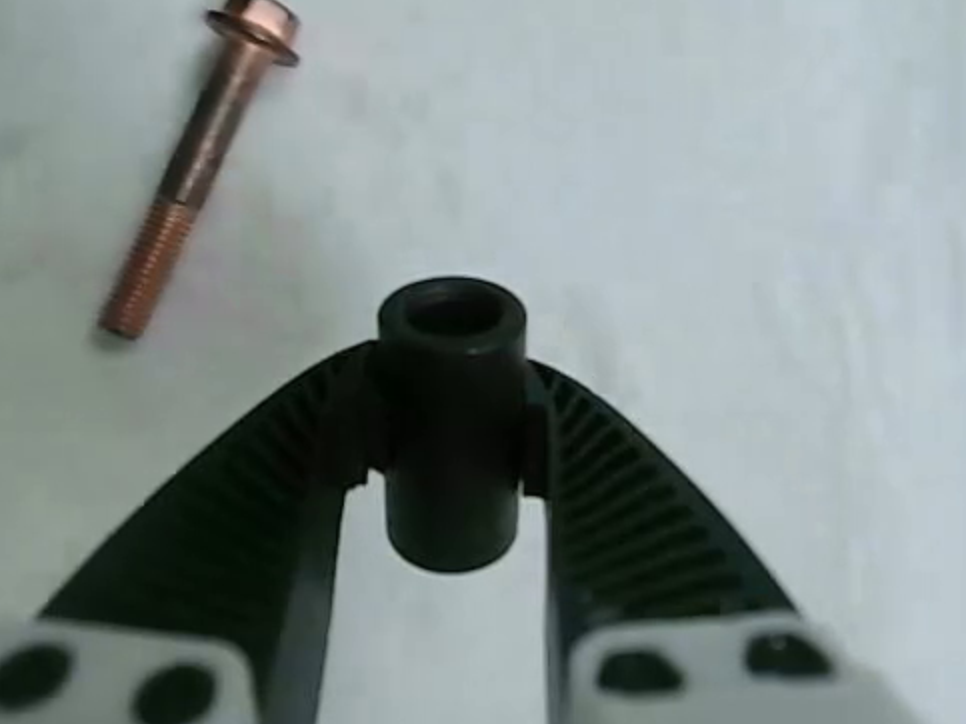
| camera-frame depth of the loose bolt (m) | 0.18 |
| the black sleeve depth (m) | 0.13 |
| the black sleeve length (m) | 0.04 |
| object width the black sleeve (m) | 0.02 |
